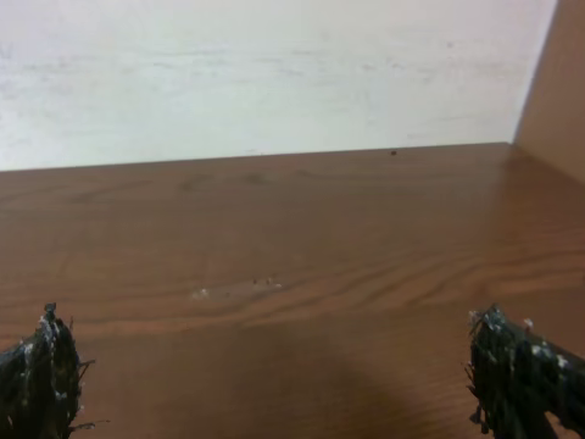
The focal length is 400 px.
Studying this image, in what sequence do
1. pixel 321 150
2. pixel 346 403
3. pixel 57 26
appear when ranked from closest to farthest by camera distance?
pixel 346 403 < pixel 57 26 < pixel 321 150

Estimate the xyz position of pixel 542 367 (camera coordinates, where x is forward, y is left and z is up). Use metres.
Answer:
(0.073, -0.045, -0.027)

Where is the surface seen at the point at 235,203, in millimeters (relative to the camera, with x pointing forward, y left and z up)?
(483, 70, 20)

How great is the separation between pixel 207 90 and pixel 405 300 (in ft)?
1.26

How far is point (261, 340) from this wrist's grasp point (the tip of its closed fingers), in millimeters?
220

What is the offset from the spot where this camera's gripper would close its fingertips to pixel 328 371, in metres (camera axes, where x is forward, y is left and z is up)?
(0.190, -0.032, -0.074)

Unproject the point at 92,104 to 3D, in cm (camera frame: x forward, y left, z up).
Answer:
(52.2, 27.5, 15.8)

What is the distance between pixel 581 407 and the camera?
6.5cm

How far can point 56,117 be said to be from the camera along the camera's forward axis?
521 mm

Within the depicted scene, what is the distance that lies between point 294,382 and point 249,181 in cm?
31.1

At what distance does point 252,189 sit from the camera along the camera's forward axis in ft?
1.68

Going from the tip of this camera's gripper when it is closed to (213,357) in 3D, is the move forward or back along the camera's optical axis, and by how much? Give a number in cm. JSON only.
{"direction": "forward", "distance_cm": 19.5}

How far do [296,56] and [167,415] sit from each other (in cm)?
46.8

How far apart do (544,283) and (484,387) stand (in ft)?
1.12

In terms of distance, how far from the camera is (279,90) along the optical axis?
0.57 meters

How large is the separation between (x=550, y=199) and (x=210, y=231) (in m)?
0.42

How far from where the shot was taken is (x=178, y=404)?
258 mm

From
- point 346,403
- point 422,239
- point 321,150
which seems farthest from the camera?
point 321,150

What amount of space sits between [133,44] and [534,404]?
556 millimetres

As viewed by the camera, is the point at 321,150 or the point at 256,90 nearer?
the point at 256,90

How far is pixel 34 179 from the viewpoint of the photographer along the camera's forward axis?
20.71 inches

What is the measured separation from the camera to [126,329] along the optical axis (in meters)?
0.31

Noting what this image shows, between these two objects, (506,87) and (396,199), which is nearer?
(396,199)

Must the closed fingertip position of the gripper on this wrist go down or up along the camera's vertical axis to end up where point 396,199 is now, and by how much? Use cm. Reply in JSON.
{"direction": "up", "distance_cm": 5.9}

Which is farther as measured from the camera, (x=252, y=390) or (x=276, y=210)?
(x=276, y=210)

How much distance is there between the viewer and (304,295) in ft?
1.15

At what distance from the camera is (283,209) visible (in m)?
0.47
